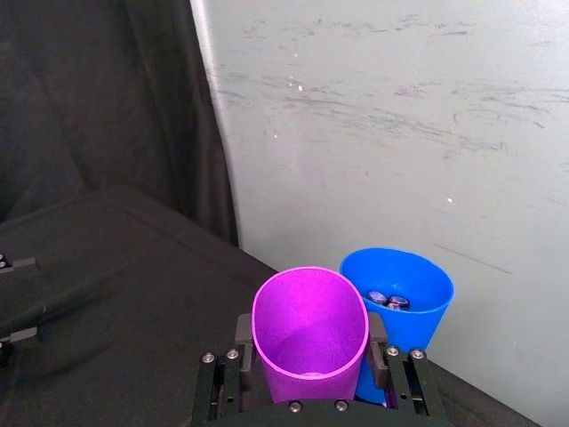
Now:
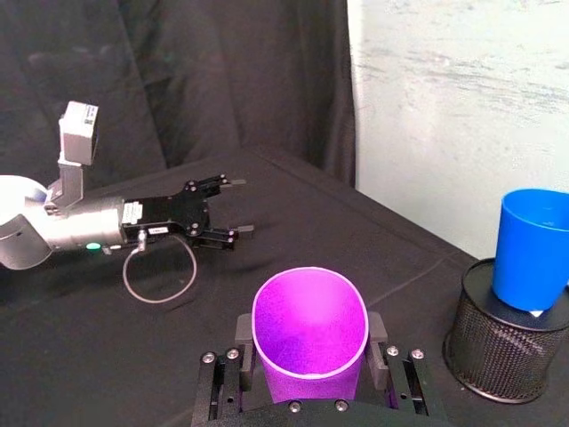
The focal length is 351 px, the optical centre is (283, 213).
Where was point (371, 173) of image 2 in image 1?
[248, 202]
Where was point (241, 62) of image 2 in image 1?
[70, 93]
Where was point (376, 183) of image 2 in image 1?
[255, 213]
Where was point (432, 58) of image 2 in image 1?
[286, 83]
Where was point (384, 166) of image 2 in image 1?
[260, 195]
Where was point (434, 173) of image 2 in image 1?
[306, 201]
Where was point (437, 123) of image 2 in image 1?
[301, 149]
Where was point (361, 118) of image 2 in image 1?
[230, 146]
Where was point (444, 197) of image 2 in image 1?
[319, 223]
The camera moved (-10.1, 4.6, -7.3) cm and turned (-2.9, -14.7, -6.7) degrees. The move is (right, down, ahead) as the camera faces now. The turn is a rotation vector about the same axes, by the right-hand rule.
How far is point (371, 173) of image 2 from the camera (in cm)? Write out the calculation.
Match in image 1: (248, 202)
Lens distortion: small
With the camera's turn undone = (248, 202) rotated by (2.9, 14.7, 6.7) degrees = (341, 185)
Disparity in x = 341 - 371 = -30 px
Pixels from centre = 341 - 283 = 58 px
Depth = (focal length × move right - pixels from centre × move ahead) / disparity = (351 × (-10.1) - 58 × (-7.3)) / (-30) = (-3545.1 - (-423.4)) / (-30) = -3121.7 / (-30) = 104.1 cm
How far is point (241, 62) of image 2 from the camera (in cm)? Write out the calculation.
Match in image 1: (70, 93)
Lens distortion: small
With the camera's turn undone = (70, 93) rotated by (2.9, 14.7, 6.7) degrees = (190, 69)
Disparity in x = 190 - 241 = -51 px
Pixels from centre = 190 - 283 = -93 px
Depth = (focal length × move right - pixels from centre × move ahead) / disparity = (351 × (-10.1) - (-93) × (-7.3)) / (-51) = (-3545.1 - 678.9) / (-51) = -4224 / (-51) = 82.8 cm
